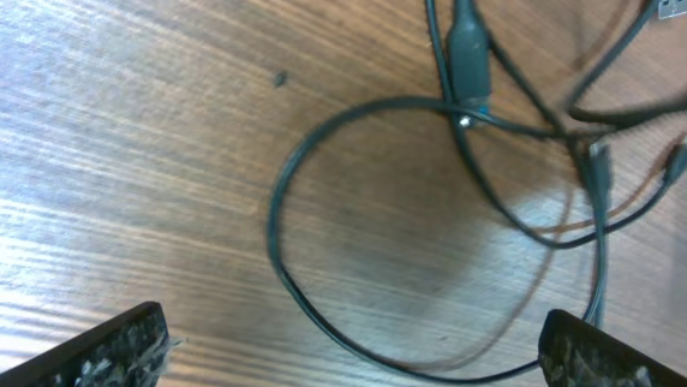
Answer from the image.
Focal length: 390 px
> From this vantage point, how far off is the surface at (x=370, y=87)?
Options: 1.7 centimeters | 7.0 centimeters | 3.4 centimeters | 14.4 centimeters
14.4 centimeters
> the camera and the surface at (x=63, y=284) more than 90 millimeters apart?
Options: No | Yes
Yes
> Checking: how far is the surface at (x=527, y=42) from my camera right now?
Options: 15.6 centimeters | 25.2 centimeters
15.6 centimeters
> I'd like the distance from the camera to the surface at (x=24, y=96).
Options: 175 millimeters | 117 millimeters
117 millimeters
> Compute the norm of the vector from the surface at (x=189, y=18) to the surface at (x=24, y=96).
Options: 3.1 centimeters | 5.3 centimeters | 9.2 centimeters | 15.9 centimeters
5.3 centimeters
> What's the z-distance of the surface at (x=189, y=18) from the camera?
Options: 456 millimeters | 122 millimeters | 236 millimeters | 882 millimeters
122 millimeters
